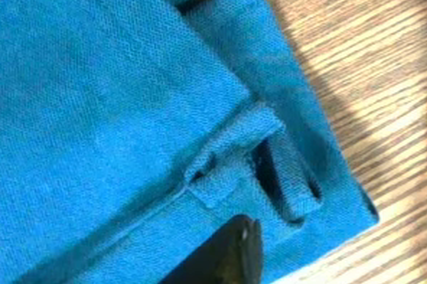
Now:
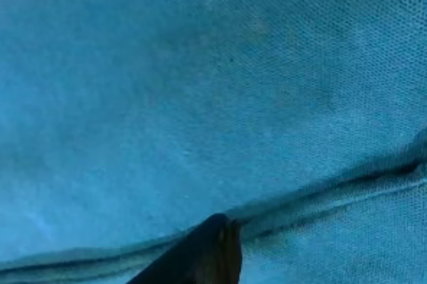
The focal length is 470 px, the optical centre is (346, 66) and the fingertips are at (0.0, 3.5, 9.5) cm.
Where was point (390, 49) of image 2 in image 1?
[129, 93]
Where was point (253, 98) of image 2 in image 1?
[23, 158]
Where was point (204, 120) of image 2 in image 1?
out of view
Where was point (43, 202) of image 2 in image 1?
out of view
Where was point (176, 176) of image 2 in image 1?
out of view
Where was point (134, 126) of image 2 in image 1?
out of view
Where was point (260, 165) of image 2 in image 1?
[45, 220]
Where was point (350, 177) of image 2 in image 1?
[130, 210]
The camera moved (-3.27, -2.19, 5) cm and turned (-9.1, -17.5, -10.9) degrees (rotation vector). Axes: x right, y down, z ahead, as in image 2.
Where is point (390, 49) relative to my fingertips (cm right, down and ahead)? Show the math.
Same point in image 1: (129, 93)
Lens distortion: small
With the camera's turn undone = (129, 93) rotated by (9.1, 17.5, 10.9) degrees = (290, -7)
Disparity in x = 290 − 390 = -100 px
Pixels from centre = 290 − 346 = -56 px
Depth = (focal length × move right − pixels from centre × move ahead) / disparity = (470 × (-3.27) − (-56) × 5) / (-100) = (-1536.9 − (-280)) / (-100) = -1256.9 / (-100) = 12.6 cm
Right of the camera = (x − centre x) × depth / focal length = (390 − 346) × 12.6 / 470 = 1.2 cm
Down from the camera = (y − centre y) × depth / focal length = (49 − 66) × 12.6 / 470 = -0.5 cm
From the fingertips = (right, down, depth) − fingertips = (1.2, -0.5, 12.6) − (0.0, 3.5, 9.5) = (1.2, -4.0, 3.1) cm
Between the fingers? no
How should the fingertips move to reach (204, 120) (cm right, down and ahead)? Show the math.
Same point in image 1: out of view, so can't triangulate
Depth by eye ≈ 15.6 cm
Right of the camera = (x − centre x) × depth / focal length = (204 − 346) × 15.6 / 470 = -4.7 cm
Down from the camera = (y − centre y) × depth / focal length = (120 − 66) × 15.6 / 470 = 1.8 cm
From the fingertips = (right, down, depth) − fingertips = (-4.7, 1.8, 15.6) − (0.0, 3.5, 9.5) = (-4.7, -1.7, 6.1) cm
Between the fingers? no
